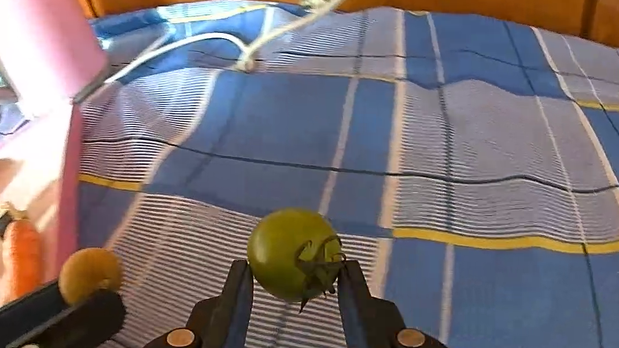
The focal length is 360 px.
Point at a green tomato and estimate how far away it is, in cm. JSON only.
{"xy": [290, 254], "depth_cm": 10.9}
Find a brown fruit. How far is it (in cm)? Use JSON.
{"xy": [90, 274], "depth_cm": 12.1}
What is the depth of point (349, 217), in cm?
21.0
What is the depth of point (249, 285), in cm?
11.1
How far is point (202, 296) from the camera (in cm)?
18.4
